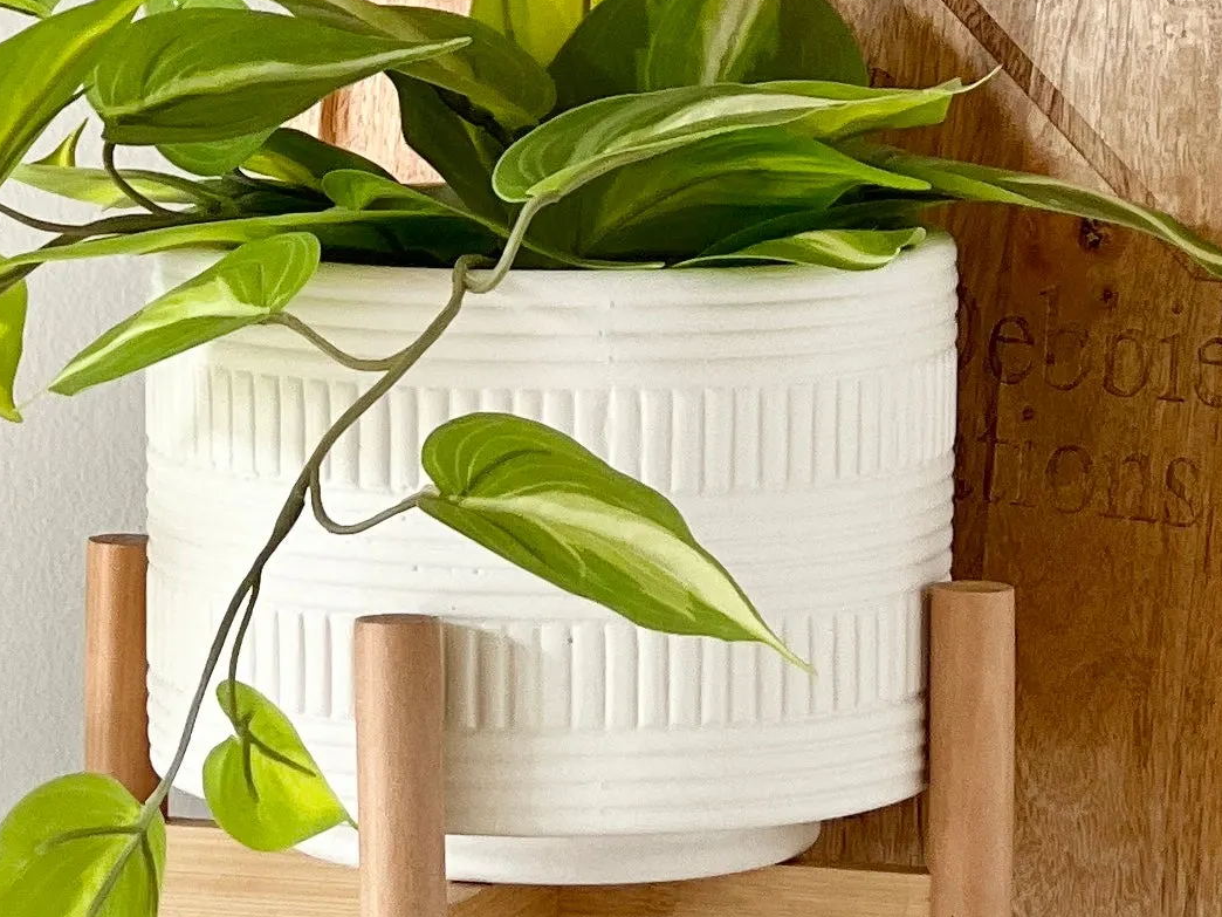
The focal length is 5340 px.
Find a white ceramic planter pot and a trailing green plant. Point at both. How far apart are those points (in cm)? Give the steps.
White ceramic planter pot: pixel (539, 661), depth ~ 104.4 cm
Trailing green plant: pixel (267, 207), depth ~ 107.5 cm
Difference across the image ~ 10.6 cm
Depth difference = 107.5 - 104.4 = 3.1 cm
Total distance = sqrt(difference across the image**2 + depth difference**2) = sqrt(10.6**2 + 3.1**2) = 11.0 cm
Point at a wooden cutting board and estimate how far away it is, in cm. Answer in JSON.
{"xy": [1152, 47], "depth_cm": 114.1}
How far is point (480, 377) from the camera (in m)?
1.037
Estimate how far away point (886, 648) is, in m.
1.078
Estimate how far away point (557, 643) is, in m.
1.043
